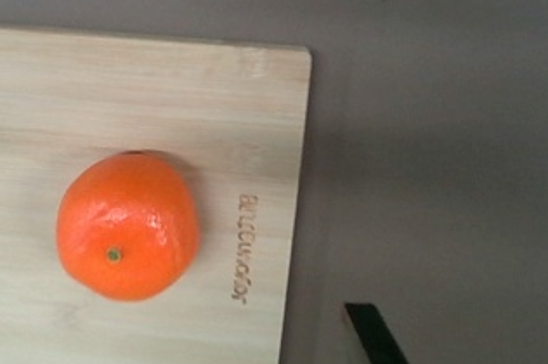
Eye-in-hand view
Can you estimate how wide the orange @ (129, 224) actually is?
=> 0.072 meters
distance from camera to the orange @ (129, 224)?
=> 0.332 meters
